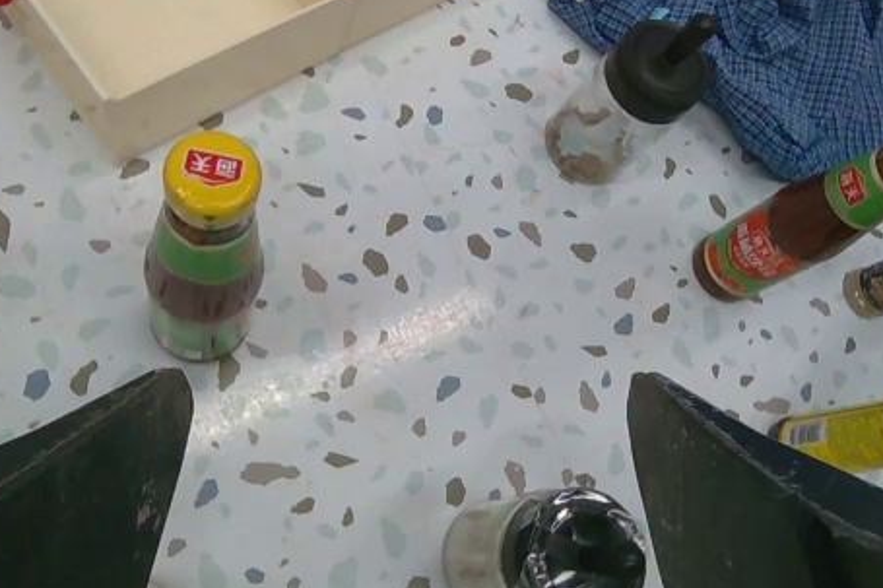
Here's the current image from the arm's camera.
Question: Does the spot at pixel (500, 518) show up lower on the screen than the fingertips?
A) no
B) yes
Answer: B)

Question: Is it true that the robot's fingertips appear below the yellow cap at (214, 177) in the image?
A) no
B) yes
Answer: B)

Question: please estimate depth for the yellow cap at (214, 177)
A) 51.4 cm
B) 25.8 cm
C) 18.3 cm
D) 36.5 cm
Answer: B)

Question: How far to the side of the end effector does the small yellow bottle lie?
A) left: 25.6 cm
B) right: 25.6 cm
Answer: B)

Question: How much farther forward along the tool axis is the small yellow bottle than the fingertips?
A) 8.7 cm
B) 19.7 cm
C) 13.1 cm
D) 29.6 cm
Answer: C)

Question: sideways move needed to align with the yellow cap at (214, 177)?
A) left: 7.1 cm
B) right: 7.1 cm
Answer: A)

